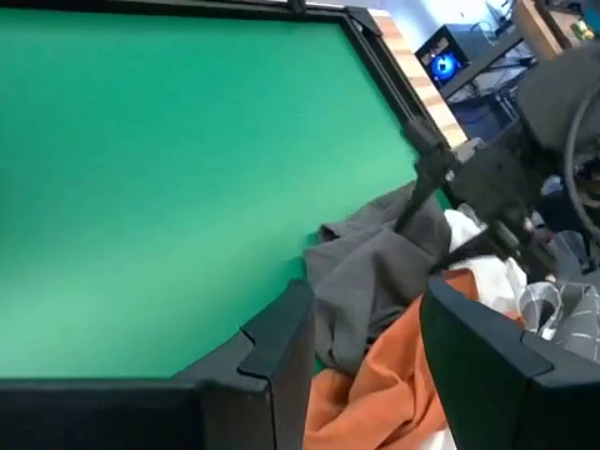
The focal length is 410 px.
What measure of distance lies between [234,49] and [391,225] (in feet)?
1.005

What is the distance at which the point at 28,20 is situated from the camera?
1.278ft

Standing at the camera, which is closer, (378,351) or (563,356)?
(563,356)

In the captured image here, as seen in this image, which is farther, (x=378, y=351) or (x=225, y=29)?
(x=225, y=29)

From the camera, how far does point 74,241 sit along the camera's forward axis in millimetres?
332

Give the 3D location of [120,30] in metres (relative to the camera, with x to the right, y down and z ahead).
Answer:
(-0.188, -0.205, 0.440)

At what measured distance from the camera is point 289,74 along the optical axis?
1.837 ft

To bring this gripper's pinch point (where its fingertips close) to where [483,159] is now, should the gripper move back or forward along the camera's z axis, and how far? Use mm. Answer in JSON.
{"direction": "forward", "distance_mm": 215}

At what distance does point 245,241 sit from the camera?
1.355 ft

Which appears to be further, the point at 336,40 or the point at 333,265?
the point at 336,40

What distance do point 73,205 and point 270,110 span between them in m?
0.258

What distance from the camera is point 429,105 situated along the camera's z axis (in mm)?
731

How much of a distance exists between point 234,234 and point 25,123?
19.7 cm

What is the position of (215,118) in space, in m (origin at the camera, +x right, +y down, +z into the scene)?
(-0.093, -0.119, 0.459)

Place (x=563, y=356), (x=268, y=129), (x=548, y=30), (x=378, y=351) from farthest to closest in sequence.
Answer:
1. (x=548, y=30)
2. (x=268, y=129)
3. (x=378, y=351)
4. (x=563, y=356)

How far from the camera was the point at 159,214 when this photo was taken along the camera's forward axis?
37.8 cm

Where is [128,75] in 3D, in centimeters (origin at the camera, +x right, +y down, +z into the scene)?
(-17.3, -15.1, 42.2)

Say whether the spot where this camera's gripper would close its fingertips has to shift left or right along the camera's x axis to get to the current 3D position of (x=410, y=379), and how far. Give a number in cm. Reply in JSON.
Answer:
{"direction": "right", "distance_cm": 7.4}

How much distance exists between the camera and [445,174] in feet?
1.189

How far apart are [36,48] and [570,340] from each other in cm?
62.5

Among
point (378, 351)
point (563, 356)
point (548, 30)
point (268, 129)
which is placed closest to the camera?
point (563, 356)

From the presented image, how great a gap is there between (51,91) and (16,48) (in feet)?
0.156

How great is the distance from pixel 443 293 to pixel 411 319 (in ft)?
0.908

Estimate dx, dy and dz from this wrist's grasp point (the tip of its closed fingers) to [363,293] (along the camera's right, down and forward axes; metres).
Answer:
(0.040, 0.042, 0.260)

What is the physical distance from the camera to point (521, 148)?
310 mm

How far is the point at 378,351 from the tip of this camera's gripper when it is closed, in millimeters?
249

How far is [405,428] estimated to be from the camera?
1.032 feet
